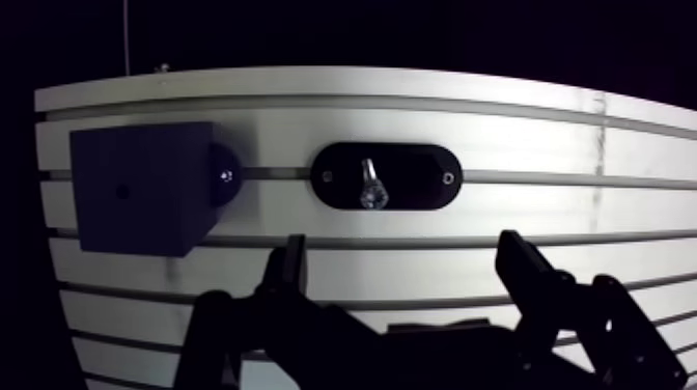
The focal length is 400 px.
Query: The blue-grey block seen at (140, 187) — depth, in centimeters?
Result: 20.4 cm
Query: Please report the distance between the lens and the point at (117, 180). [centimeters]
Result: 20.3 cm
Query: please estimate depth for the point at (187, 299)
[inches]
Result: 11.7 in
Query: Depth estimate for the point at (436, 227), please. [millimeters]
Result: 283 mm
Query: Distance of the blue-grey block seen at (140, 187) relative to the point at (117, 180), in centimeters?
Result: 1.6 cm
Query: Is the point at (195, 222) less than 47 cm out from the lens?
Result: Yes
